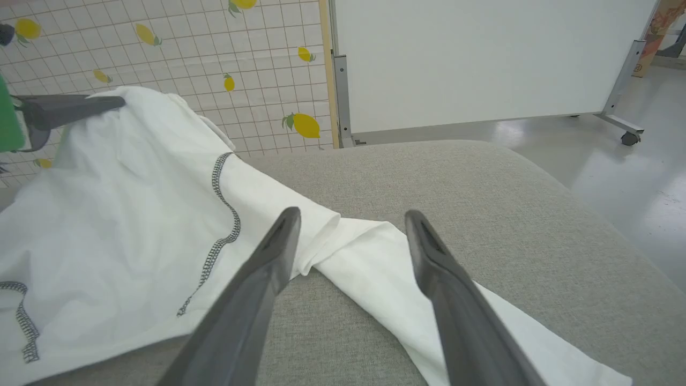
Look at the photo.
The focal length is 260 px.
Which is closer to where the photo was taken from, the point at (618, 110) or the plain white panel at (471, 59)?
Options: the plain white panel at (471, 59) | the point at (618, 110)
the plain white panel at (471, 59)
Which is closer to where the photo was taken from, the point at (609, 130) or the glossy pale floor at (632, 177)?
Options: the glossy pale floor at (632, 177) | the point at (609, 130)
the glossy pale floor at (632, 177)
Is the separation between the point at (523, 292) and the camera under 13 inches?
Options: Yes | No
Yes
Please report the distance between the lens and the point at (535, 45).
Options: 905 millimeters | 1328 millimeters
905 millimeters
